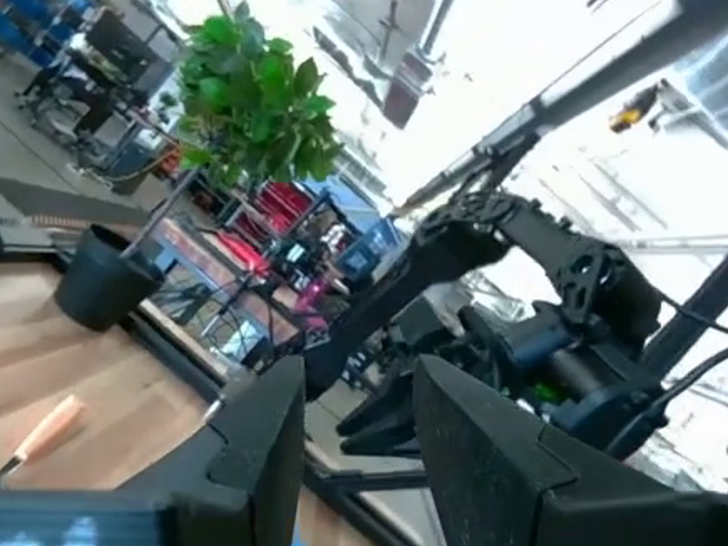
<question>Left or right: where is the orange-handled utensil near x=57, y=422 relative to the jaws? Reply in plain English.</question>
<answer>Hmm, left.</answer>
<question>Does the TCP fall short of the orange-handled utensil near x=57, y=422 after 10 centimetres along its heading? Yes or no?</question>
<answer>yes</answer>
